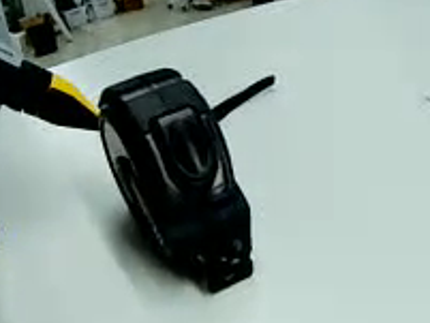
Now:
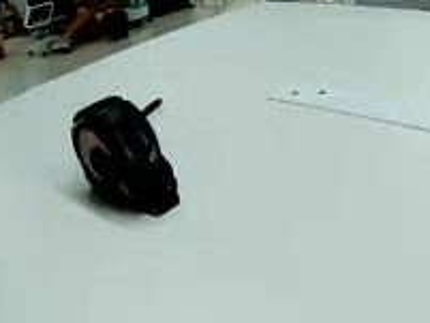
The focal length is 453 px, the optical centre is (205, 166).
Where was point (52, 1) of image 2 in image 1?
out of view
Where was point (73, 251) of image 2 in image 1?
[56, 321]
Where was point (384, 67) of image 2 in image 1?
out of view
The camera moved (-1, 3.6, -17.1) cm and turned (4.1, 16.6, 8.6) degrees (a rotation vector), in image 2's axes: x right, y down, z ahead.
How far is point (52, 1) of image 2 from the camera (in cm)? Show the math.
Match in image 1: out of view, so can't triangulate
Depth ≈ 436.0 cm
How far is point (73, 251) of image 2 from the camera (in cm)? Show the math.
Match in image 1: (56, 321)
Lens distortion: too large to triangulate
Depth ≈ 33.8 cm
